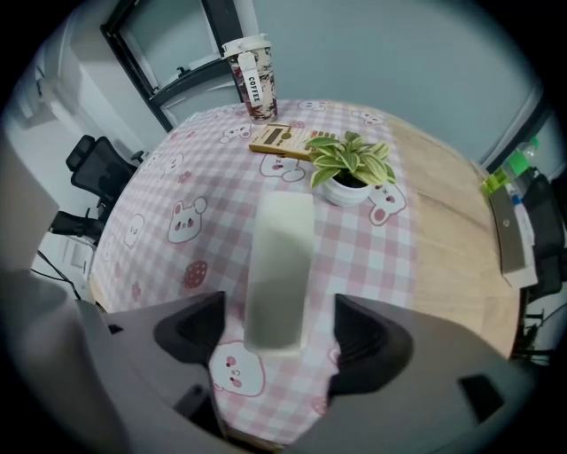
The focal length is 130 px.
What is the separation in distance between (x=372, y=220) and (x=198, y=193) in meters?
0.280

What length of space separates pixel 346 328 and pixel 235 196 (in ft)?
0.671

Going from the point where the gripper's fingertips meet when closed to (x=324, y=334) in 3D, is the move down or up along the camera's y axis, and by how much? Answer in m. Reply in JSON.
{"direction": "down", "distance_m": 0.062}

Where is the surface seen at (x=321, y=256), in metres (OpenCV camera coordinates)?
(0.044, 0.033, 0.150)

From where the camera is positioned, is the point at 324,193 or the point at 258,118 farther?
the point at 258,118

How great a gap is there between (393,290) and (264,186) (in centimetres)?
22.2

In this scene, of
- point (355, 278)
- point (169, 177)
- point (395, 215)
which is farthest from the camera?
point (169, 177)

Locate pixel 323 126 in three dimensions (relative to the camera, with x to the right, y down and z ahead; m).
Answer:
(0.089, -0.221, 0.244)

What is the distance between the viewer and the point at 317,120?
256 millimetres

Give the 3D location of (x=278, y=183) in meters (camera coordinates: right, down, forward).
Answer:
(-0.006, -0.068, 0.197)

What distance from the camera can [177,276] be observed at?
162 mm

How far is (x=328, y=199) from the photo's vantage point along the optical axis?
17.5 centimetres

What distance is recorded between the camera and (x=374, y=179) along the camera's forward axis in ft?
0.353

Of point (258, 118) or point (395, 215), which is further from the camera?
point (258, 118)

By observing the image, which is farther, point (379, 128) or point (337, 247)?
point (379, 128)

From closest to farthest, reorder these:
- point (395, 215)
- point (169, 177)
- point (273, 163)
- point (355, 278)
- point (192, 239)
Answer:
point (355, 278) → point (395, 215) → point (192, 239) → point (273, 163) → point (169, 177)

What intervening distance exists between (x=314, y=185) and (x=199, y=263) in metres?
0.176

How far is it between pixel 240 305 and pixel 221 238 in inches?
3.60

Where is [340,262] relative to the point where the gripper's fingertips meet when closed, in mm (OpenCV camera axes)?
(73, -13, 38)

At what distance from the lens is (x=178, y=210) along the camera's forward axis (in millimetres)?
206

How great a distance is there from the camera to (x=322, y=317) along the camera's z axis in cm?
12.5

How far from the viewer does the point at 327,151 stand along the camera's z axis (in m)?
0.117

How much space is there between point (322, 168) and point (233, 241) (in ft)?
0.453

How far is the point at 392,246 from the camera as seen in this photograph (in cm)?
14.1

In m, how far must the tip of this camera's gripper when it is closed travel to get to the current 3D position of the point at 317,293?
0.057

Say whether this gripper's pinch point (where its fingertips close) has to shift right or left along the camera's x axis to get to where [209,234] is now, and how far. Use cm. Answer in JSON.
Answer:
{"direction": "left", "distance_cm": 9.8}

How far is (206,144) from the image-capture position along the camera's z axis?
0.902 feet
